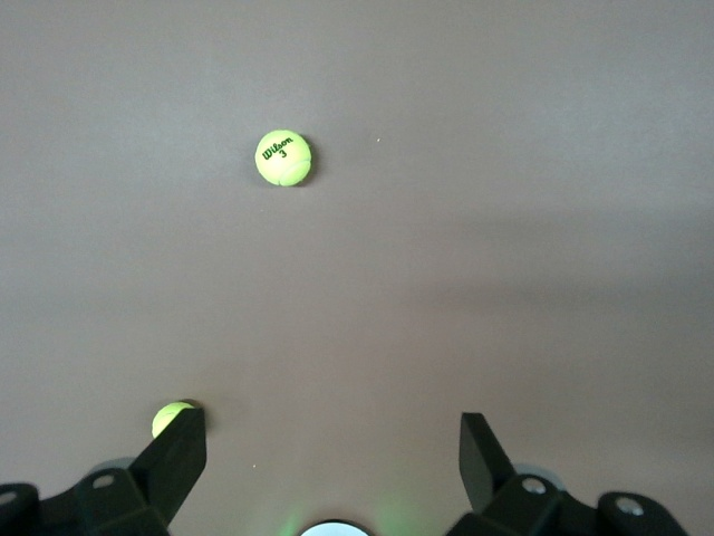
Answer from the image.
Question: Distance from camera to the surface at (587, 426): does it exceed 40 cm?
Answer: Yep

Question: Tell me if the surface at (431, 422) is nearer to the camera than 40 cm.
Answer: Nope

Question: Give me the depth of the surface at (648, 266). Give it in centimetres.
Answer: 58.9

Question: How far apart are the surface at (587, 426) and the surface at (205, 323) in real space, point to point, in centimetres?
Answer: 58.6

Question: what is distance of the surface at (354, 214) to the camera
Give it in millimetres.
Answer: 585

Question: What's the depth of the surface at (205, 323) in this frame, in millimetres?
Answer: 626

